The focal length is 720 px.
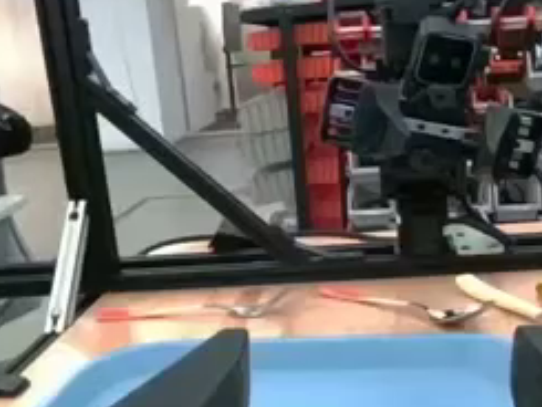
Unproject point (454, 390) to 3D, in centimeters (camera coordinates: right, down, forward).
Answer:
(13.2, 13.4, 50.2)

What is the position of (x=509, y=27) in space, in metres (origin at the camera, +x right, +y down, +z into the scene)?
(0.709, -0.519, 2.099)

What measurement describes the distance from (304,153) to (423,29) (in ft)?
6.957

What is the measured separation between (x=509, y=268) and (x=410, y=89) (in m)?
0.247

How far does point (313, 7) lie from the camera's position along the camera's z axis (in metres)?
2.539

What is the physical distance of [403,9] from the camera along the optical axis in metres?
0.634

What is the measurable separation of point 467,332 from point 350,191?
2.011 meters

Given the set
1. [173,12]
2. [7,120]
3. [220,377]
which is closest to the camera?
[220,377]

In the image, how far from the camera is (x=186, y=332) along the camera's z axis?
666mm

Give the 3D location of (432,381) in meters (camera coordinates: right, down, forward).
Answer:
(0.120, 0.132, 0.520)

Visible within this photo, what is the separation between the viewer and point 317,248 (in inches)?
31.79

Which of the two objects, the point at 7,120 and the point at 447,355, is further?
the point at 7,120

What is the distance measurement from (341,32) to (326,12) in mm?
177

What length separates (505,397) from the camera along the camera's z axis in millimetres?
483

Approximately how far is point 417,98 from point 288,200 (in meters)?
2.254

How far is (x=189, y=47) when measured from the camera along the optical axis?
5.481 meters

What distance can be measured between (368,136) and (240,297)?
254 mm

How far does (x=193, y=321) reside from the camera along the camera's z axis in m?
0.690

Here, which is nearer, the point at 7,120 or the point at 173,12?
the point at 7,120

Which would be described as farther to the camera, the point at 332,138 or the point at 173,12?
the point at 173,12

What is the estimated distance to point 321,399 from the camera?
51.3 cm

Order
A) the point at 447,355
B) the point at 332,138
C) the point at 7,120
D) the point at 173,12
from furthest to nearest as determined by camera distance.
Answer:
the point at 173,12
the point at 7,120
the point at 332,138
the point at 447,355

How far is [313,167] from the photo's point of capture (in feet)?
8.974
